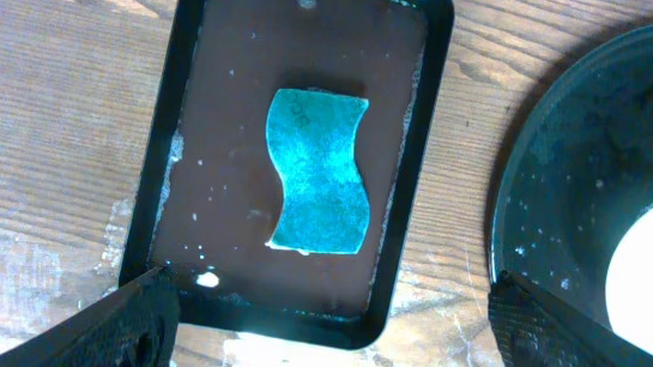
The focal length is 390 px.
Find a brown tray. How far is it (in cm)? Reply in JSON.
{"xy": [236, 67], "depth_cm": 29.8}
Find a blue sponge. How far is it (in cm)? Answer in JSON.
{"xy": [318, 170], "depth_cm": 29.4}
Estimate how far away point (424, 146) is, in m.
0.29
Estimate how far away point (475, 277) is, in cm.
33.0
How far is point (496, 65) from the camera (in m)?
0.33
